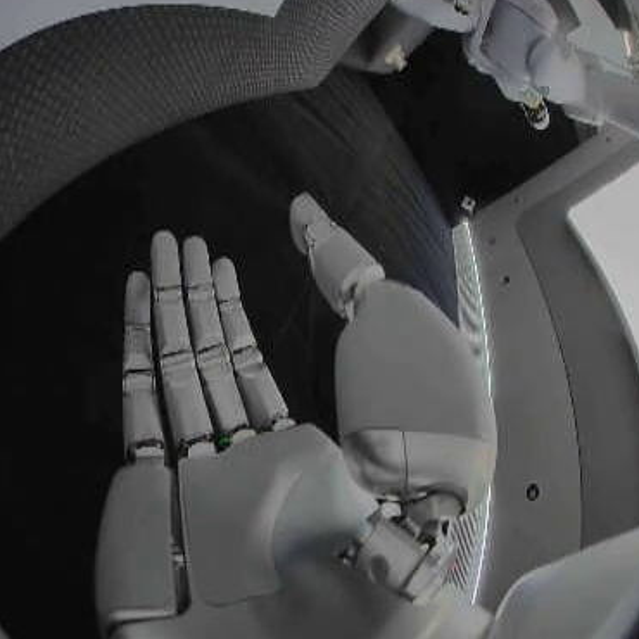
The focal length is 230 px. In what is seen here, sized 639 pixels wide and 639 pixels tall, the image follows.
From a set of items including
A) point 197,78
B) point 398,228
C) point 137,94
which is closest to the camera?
point 137,94

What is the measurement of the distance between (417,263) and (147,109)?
1.807 metres

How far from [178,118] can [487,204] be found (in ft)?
11.902

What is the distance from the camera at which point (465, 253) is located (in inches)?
100.90

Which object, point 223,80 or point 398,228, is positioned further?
point 398,228

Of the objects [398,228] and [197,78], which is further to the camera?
[398,228]

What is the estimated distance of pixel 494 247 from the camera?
7.291 ft

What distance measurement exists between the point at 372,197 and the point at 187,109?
4.502 ft

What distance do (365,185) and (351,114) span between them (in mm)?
608

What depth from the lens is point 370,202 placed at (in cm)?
139.0

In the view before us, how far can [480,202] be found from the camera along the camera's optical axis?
2.615 m

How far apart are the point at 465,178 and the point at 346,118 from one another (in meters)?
2.047

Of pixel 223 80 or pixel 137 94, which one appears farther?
pixel 223 80

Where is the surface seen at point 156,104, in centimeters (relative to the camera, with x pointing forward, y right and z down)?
(17.0, -18.1, -19.2)

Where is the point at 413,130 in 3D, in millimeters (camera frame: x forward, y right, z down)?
(2330, 1202, -1813)

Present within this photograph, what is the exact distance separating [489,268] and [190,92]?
2.857 metres

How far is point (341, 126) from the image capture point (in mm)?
1368

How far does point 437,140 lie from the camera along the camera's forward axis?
2.333m

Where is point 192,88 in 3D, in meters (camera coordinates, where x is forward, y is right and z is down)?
(0.203, -0.157, -0.233)

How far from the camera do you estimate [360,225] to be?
124.3cm

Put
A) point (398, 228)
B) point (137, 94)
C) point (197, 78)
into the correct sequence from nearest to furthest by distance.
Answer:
point (137, 94) → point (197, 78) → point (398, 228)

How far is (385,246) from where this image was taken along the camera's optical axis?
1.404 m

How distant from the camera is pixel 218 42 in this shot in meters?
0.174
